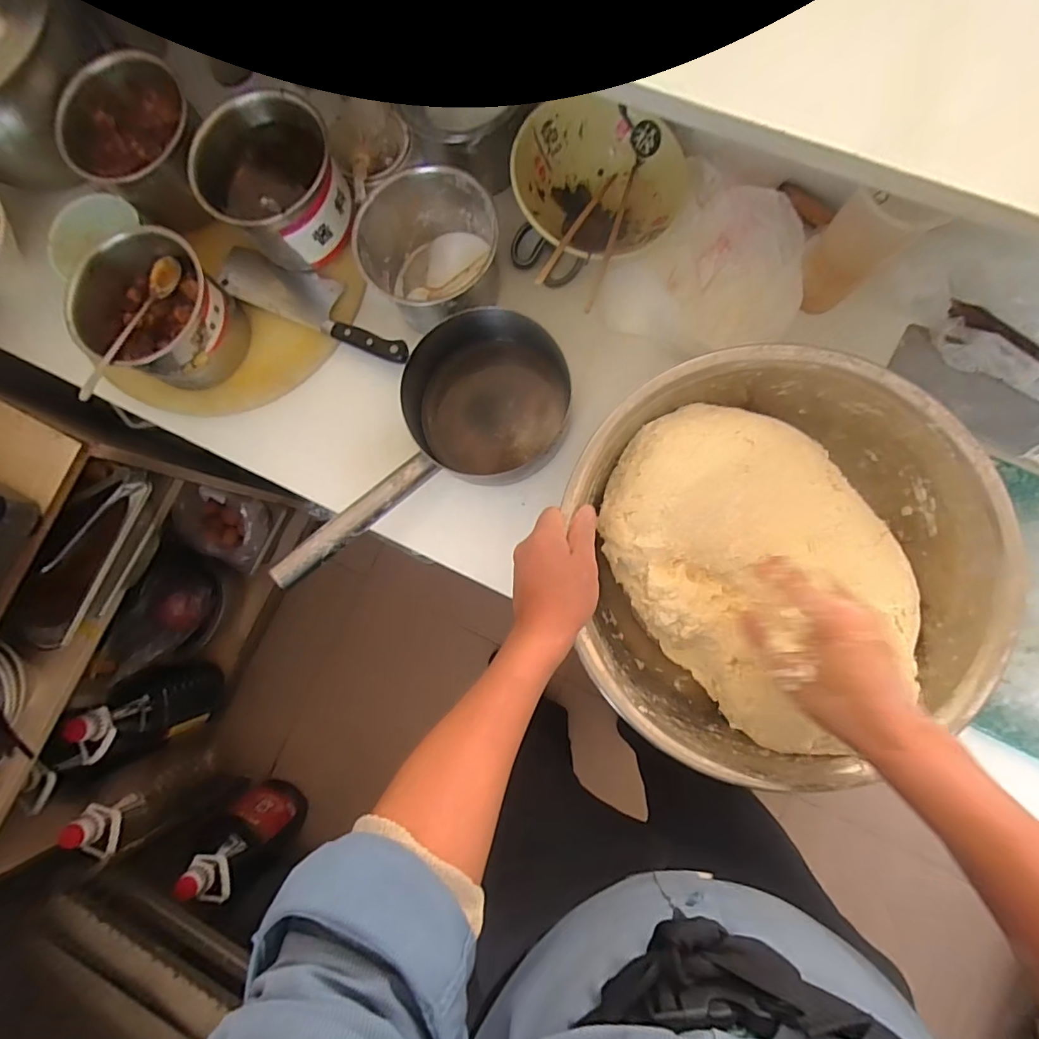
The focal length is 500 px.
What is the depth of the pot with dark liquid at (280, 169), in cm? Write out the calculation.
Edges: (284, 91), (284, 268)
Real size: about 20.4 cm
Size in the image = 268 - 91 = 177 px
Depth = focal length * real size / size in the image = 500 * 20.4 / 177 = 57.6 cm
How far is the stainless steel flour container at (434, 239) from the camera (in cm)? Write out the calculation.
Edges: (424, 165), (424, 334)
Real size: about 19.6 cm
Size in the image = 334 - 165 = 169 px
Depth = focal length * real size / size in the image = 500 * 19.6 / 169 = 58.0 cm
